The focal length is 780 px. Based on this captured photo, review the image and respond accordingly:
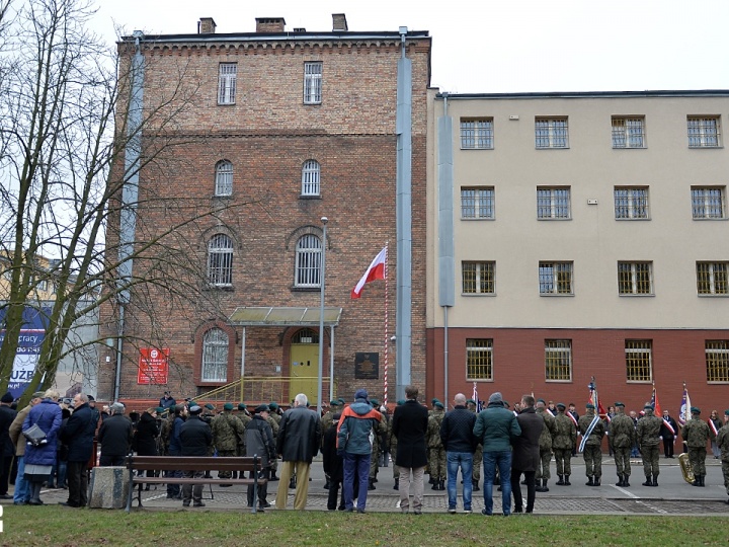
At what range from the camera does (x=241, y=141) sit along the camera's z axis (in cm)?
3129

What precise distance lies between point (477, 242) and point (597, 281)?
4.76 m

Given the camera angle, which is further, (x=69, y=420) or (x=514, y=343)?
(x=514, y=343)

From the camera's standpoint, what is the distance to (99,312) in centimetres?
2934

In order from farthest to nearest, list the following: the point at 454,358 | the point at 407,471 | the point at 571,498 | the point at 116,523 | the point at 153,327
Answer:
the point at 454,358
the point at 153,327
the point at 571,498
the point at 407,471
the point at 116,523

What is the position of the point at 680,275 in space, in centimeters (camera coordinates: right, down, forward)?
(1198, 6, 2922)

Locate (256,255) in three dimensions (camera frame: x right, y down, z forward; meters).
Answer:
(-4.20, -0.69, 30.26)

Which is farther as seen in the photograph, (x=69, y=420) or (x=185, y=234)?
(x=185, y=234)

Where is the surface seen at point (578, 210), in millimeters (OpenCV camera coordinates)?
(8270, -2444, 29852)

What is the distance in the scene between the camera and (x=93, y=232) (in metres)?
19.0

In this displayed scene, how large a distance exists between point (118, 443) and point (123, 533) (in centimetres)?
411

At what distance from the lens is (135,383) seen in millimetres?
29719

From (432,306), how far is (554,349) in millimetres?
4836

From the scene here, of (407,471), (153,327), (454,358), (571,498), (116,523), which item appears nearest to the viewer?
(116,523)

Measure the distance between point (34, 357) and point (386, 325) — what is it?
13656mm

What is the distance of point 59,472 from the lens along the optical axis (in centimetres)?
1630

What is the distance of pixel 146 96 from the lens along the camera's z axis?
31.5 m

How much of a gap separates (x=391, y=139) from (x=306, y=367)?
955 centimetres

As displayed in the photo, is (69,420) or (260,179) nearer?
(69,420)

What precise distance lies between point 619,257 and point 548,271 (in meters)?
2.70

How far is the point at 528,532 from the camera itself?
10.3 meters

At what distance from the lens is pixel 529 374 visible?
2877 centimetres

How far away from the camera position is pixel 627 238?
29.6 meters
